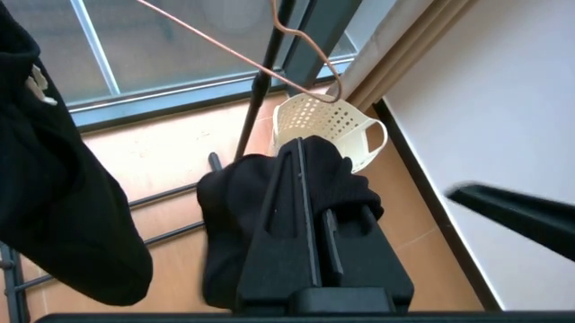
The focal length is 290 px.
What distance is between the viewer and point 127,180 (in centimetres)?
103.6

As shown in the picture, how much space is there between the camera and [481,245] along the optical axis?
1296 mm

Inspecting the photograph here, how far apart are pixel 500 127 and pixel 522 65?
20.3 centimetres

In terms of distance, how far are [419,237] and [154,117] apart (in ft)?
4.09

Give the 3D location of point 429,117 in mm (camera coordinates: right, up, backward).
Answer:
(607, 187, -1232)

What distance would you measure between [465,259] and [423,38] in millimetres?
1045

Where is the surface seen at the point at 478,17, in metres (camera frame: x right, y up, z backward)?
(0.595, 0.447, -0.892)

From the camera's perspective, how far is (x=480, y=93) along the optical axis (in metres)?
1.00

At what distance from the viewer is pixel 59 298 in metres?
0.92

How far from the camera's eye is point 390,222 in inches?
50.73

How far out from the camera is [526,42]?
829mm

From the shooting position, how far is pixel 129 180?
1036mm

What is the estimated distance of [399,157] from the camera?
1.45 metres

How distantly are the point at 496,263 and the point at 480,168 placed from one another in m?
0.47

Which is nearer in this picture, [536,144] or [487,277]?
[536,144]

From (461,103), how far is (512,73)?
0.653ft

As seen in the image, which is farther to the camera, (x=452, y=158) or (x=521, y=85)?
(x=452, y=158)

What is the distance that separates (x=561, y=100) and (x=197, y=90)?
1.17 meters

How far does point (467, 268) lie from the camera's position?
1352mm

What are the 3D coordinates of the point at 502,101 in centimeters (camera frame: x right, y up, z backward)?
(70.3, 19.5, -93.7)
